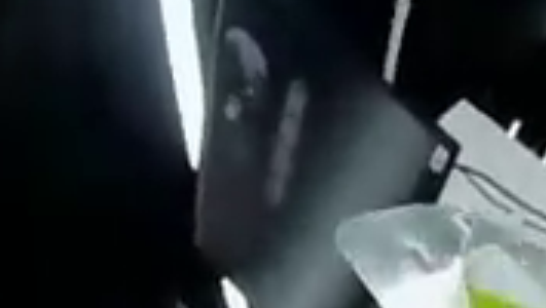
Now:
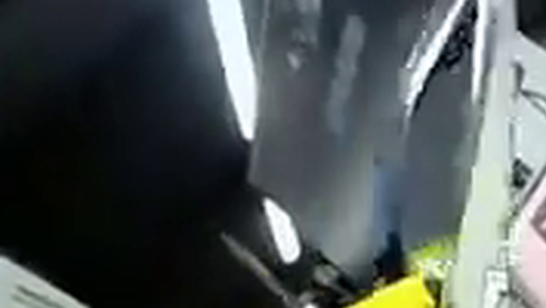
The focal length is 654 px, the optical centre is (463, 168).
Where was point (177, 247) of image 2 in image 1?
[122, 303]
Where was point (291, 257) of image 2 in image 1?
out of view
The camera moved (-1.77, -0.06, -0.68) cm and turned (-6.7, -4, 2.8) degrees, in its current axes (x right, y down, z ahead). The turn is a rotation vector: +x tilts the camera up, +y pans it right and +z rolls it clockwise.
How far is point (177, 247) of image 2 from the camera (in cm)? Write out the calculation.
Same point in image 1: (122, 303)
Lens distortion: too large to triangulate
Depth by eye ≈ 349.8 cm
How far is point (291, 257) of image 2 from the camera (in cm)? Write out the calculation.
Same point in image 1: out of view, so can't triangulate
Depth by eye ≈ 442.5 cm
